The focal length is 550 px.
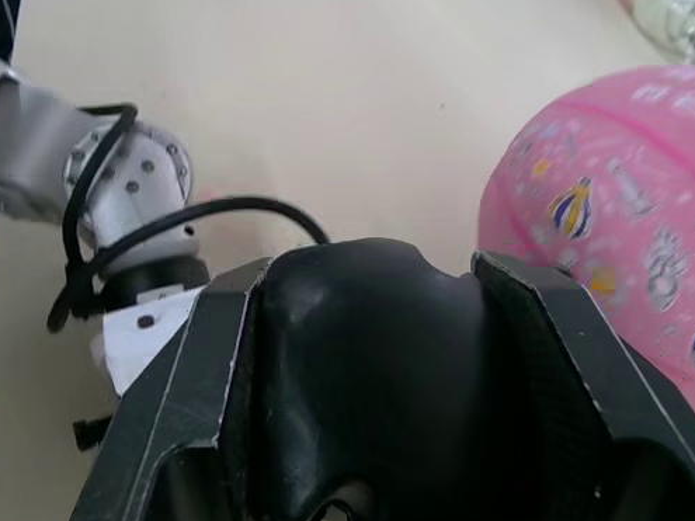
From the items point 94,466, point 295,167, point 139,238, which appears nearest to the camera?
point 94,466

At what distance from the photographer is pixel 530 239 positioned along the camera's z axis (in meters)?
0.260

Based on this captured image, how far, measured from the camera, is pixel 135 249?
242mm

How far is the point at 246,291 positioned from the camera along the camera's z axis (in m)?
0.080

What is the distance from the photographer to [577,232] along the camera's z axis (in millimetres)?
238

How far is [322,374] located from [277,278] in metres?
0.018

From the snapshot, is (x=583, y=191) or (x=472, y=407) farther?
(x=583, y=191)

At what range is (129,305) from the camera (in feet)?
0.784

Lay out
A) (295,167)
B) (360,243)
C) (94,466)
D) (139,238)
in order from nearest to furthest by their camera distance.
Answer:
(94,466), (360,243), (139,238), (295,167)

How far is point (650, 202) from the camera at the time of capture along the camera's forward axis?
22.4cm

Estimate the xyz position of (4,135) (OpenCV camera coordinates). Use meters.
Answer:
(-0.157, -0.057, 0.239)

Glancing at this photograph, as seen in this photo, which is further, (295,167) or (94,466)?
(295,167)

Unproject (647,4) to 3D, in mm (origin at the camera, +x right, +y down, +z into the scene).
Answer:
(315, -268, 568)

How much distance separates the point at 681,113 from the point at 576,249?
7.5 centimetres

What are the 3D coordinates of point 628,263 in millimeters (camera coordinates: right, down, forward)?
(114, 1, 226)

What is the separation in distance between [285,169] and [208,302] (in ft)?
1.053

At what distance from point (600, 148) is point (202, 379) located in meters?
0.231

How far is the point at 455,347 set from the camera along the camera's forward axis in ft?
0.248

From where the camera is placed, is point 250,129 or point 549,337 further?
point 250,129

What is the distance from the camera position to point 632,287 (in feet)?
0.740

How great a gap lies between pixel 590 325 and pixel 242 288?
0.047 m

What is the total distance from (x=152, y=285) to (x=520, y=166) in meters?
0.188

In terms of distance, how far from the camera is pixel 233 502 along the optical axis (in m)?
0.061
